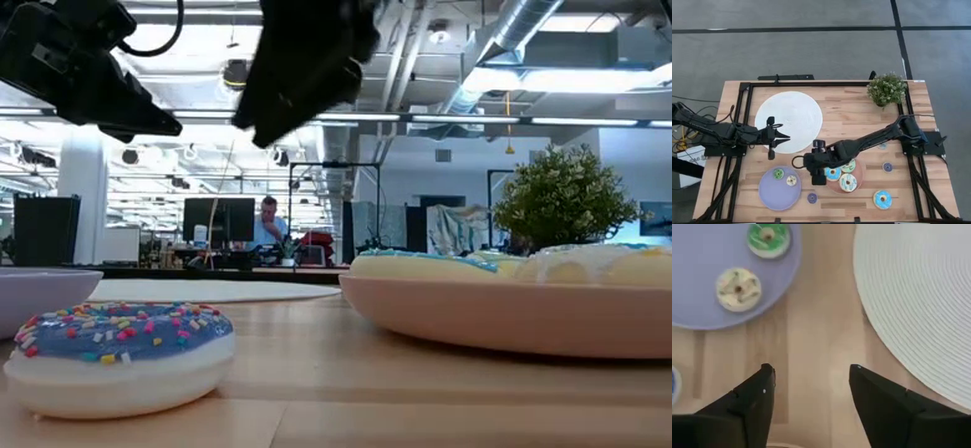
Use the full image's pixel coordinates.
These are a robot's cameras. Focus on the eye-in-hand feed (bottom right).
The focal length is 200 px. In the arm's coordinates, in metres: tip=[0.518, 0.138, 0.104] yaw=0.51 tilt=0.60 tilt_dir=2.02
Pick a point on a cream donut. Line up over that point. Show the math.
Cream donut: at (738, 288)
Going straight down, the gripper lands at: (800, 378)
Error right in the picture ≈ -0.066 m
Error up in the picture ≈ 0.089 m
Picture right, in the arm's axes = (cos(yaw), sin(yaw)) = (cos(0.51), sin(0.51)) = (0.873, 0.488)
Picture up, in the arm's axes = (-sin(yaw), cos(yaw)) = (-0.488, 0.873)
Move = error right * picture right + error up * picture up = -0.066 * (0.873, 0.488) + 0.089 * (-0.488, 0.873) = (-0.101, 0.045) m
New position = tip + move = (0.518, 0.138) + (-0.101, 0.045) = (0.417, 0.183) m
Length of the move = sqrt((-0.101)^2 + 0.045^2) = 0.111 m
Lined up before the move (within 0.02 m)? 0.111 >= 0.02, so no
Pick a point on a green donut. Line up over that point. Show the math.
Green donut: at (768, 238)
Going straight down, the gripper lands at: (800, 378)
Error right in the picture ≈ -0.037 m
Error up in the picture ≈ 0.153 m
Picture right, in the arm's axes = (cos(yaw), sin(yaw)) = (cos(0.51), sin(0.51)) = (0.873, 0.488)
Picture up, in the arm's axes = (-sin(yaw), cos(yaw)) = (-0.488, 0.873)
Move = error right * picture right + error up * picture up = -0.037 * (0.873, 0.488) + 0.153 * (-0.488, 0.873) = (-0.107, 0.116) m
New position = tip + move = (0.518, 0.138) + (-0.107, 0.116) = (0.411, 0.254) m
Length of the move = sqrt((-0.107)^2 + 0.116^2) = 0.158 m
Lined up before the move (within 0.02 m)? 0.158 >= 0.02, so no
